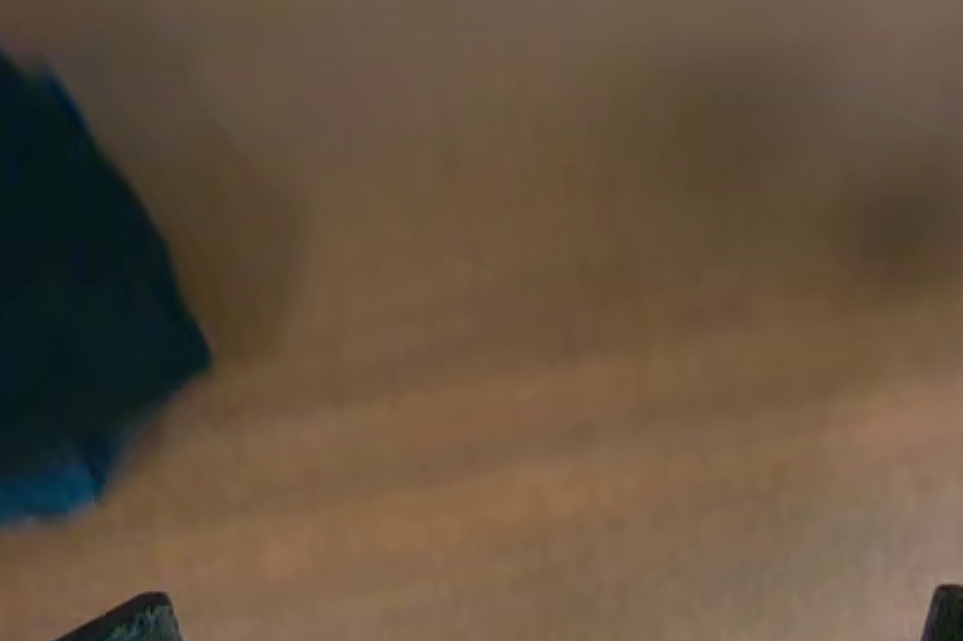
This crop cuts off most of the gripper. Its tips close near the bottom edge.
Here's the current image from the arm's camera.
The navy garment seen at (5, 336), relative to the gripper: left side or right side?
That's left.
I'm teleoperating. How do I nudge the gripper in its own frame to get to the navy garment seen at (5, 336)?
Go 22.5 cm left, 5.3 cm down and 20.9 cm forward.
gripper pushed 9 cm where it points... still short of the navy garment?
yes
